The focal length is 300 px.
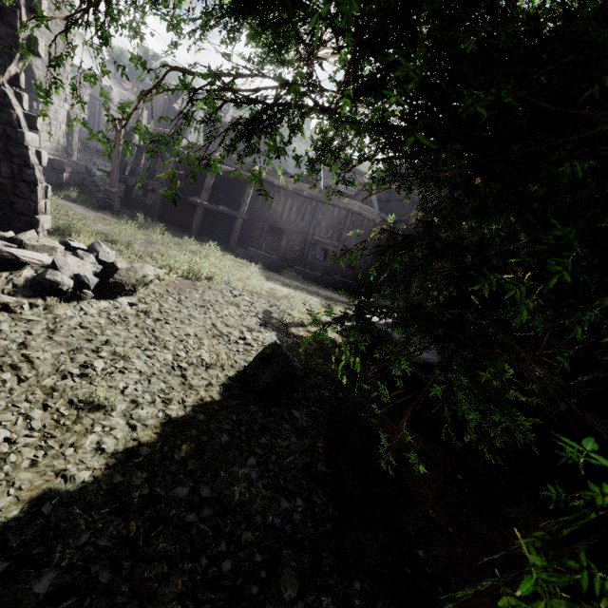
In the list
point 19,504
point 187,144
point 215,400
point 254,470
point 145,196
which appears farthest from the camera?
point 145,196

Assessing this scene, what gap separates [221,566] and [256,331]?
19.9 ft

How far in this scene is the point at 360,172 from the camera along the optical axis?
2536cm

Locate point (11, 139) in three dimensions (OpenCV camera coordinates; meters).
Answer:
(-7.25, -4.09, 7.54)

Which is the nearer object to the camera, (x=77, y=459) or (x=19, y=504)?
(x=19, y=504)

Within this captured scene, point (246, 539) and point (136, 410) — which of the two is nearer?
point (246, 539)

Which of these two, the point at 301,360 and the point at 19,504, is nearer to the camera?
the point at 19,504

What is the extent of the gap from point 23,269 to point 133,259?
4.34 m

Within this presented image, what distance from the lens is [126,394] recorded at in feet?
16.3

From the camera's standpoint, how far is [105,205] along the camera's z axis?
15.8 m

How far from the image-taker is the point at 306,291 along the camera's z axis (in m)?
15.4

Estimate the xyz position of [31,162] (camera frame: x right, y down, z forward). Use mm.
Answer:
(-6970, -3613, 7785)

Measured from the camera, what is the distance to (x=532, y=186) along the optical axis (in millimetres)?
1549

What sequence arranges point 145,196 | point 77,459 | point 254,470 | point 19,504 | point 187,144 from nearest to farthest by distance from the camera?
point 19,504 → point 77,459 → point 254,470 → point 187,144 → point 145,196

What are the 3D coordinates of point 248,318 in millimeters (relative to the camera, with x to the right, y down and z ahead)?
(-1762, 467, 9641)

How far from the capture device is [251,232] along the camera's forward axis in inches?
824

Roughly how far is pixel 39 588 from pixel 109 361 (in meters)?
3.37

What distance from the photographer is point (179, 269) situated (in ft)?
35.8

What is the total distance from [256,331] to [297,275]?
10156 millimetres

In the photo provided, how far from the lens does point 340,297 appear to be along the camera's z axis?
1762 cm

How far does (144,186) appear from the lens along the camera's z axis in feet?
62.1

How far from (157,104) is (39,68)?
37.9 m

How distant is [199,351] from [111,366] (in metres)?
1.82
